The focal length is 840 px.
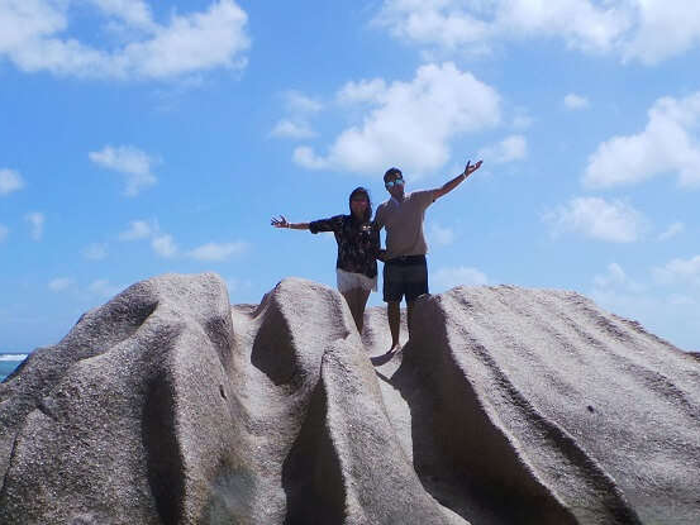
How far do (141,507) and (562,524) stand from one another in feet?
8.11

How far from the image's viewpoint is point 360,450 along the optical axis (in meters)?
4.77

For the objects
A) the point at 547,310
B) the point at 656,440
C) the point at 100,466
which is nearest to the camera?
the point at 100,466

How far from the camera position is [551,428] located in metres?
5.63

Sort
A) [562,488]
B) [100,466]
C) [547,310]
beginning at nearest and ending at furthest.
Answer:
1. [100,466]
2. [562,488]
3. [547,310]

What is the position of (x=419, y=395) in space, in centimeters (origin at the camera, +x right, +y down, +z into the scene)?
(54, 102, 644)

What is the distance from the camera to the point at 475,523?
5.15 m

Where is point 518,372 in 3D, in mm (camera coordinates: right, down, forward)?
(1300, 851, 6450)

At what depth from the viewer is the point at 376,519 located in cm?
445

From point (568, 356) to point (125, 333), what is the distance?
370 cm

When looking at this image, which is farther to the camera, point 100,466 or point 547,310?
point 547,310

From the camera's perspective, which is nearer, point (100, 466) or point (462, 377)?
point (100, 466)

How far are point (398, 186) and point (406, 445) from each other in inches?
103

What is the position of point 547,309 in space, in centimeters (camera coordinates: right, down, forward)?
(189, 45, 798)

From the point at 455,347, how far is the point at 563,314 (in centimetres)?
210

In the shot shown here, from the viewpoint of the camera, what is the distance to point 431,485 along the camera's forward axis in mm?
5506

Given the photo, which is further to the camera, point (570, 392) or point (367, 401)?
point (570, 392)

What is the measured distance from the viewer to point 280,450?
529 centimetres

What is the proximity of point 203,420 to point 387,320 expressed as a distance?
377 cm

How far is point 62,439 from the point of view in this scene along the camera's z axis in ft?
14.6

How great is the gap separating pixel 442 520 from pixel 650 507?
1.82 meters

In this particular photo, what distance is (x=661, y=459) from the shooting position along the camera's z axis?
6185 mm

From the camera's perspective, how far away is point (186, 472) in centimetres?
438
